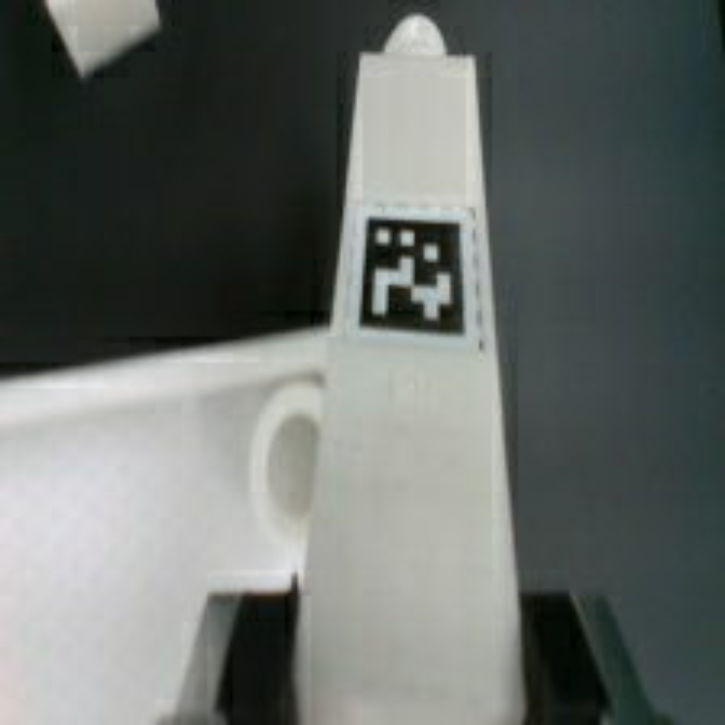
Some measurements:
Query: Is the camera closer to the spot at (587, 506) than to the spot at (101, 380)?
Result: No.
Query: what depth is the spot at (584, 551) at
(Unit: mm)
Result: Approximately 215 millimeters.
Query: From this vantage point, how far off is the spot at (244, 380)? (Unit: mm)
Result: Approximately 191 millimeters.
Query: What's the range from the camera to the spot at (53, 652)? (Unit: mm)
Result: Approximately 174 millimeters.
